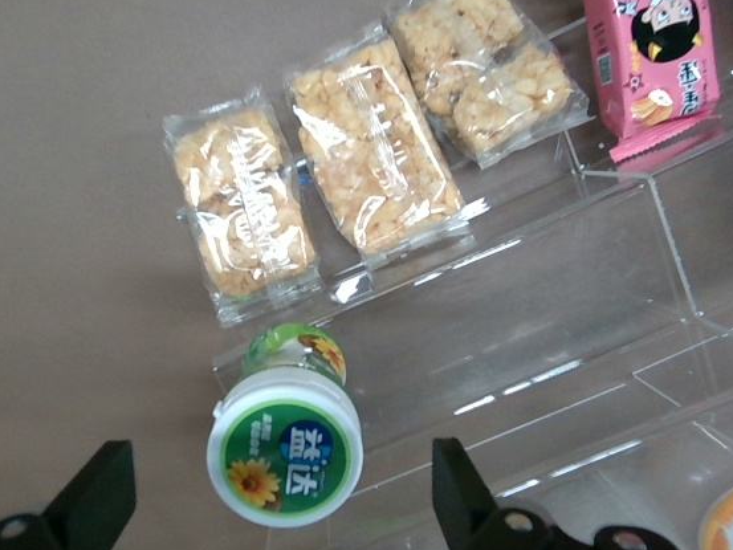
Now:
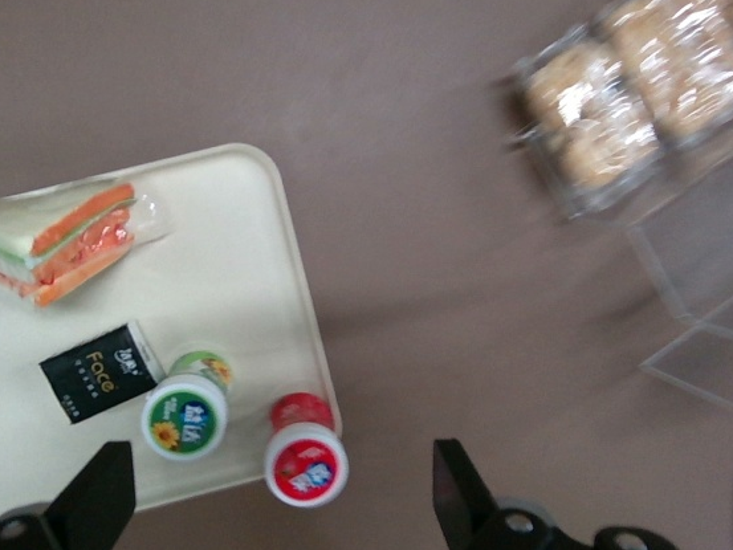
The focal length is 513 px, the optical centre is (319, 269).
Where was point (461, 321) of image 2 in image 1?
[102, 409]
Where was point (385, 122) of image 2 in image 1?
[32, 157]
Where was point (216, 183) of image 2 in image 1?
out of view
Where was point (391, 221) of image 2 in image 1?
[28, 277]
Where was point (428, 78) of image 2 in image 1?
[92, 114]
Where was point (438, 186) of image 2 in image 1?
[89, 246]
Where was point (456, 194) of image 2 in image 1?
[111, 260]
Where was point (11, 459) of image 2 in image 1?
out of view
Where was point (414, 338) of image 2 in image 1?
[42, 416]
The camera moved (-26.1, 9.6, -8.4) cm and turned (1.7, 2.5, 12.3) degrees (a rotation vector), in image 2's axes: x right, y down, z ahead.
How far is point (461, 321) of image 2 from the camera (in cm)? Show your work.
In image 1: (102, 409)
Lens distortion: small
Without the rotation = (102, 409) rotated by (-1.7, -2.5, -12.3) degrees = (111, 475)
Parallax in x = 111 - 461 = -350 px
Pixels from centre = 111 - 319 = -208 px
Depth = (focal length × move right - pixels from centre × move ahead) / parallax = (513 × (-26.1) - (-208) × (-8.4)) / (-350) = (-13389.3 - 1747.2) / (-350) = -15136.5 / (-350) = 43.2 cm
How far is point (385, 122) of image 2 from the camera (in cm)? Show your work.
In image 1: (32, 157)
Lens distortion: small
Without the rotation = (32, 157) rotated by (-1.7, -2.5, -12.3) degrees = (-13, 237)
Parallax in x = -13 - 385 = -398 px
Pixels from centre = -13 - 319 = -332 px
Depth = (focal length × move right - pixels from centre × move ahead) / parallax = (513 × (-26.1) - (-332) × (-8.4)) / (-398) = (-13389.3 - 2788.8) / (-398) = -16178.1 / (-398) = 40.6 cm
